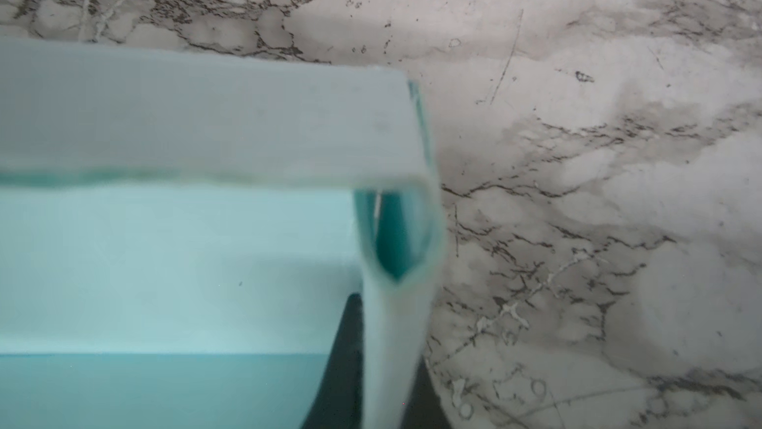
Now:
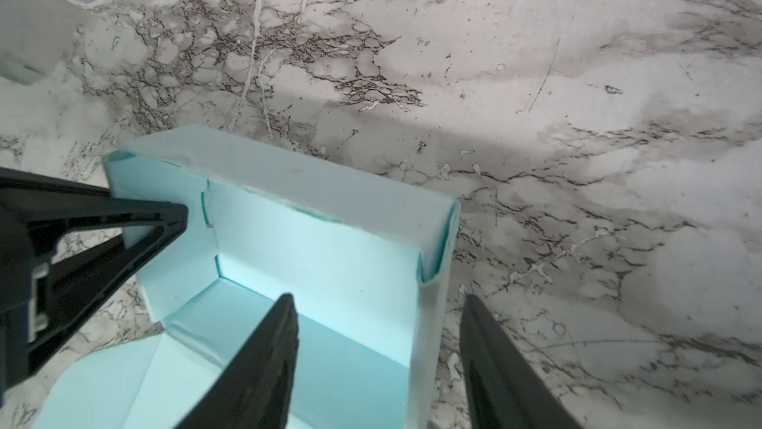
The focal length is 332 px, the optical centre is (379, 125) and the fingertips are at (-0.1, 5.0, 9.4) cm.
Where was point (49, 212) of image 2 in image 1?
out of view
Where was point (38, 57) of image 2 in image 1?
out of view
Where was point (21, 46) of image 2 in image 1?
out of view
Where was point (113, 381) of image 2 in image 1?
out of view
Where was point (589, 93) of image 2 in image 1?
[559, 80]
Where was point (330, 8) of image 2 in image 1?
out of view
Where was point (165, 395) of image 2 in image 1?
out of view
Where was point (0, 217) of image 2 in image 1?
out of view
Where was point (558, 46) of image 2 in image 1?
[521, 20]
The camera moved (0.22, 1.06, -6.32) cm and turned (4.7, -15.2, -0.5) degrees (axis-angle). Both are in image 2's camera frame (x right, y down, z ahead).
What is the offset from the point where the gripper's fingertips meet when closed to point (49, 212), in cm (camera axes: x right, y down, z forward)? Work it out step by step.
In image 1: out of view, so can't triangulate
Depth by eye ~ 12.1 cm
Right of the camera ~ -12.1 cm
Down from the camera ~ 3.0 cm
Offset = (right, down, depth) - fingertips = (-12.1, 3.0, 12.1) - (-0.1, 5.0, 9.4) = (-12.0, -2.0, 2.7) cm
Between the fingers? no
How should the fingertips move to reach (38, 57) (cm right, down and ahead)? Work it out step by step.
In image 1: out of view, so can't triangulate
Depth by eye ~ 11.0 cm
Right of the camera ~ -11.3 cm
Down from the camera ~ -2.1 cm
Offset = (right, down, depth) - fingertips = (-11.3, -2.1, 11.0) - (-0.1, 5.0, 9.4) = (-11.2, -7.1, 1.6) cm
Between the fingers? no
